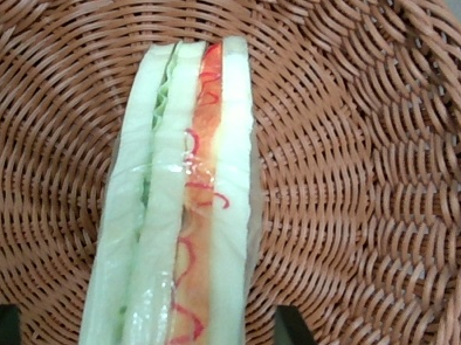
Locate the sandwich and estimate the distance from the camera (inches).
(178, 232), 5.5 inches
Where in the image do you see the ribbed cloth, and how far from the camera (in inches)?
I don't see any ribbed cloth in this image.
